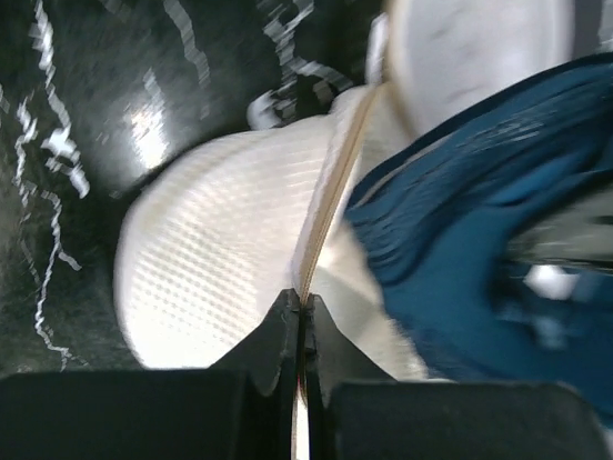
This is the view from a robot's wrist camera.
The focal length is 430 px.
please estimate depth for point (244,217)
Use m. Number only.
0.195
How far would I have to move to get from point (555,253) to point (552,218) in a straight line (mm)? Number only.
18
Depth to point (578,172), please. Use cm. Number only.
16.8
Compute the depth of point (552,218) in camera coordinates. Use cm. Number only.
18.0
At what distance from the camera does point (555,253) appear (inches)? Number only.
7.4
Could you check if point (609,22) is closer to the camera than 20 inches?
yes
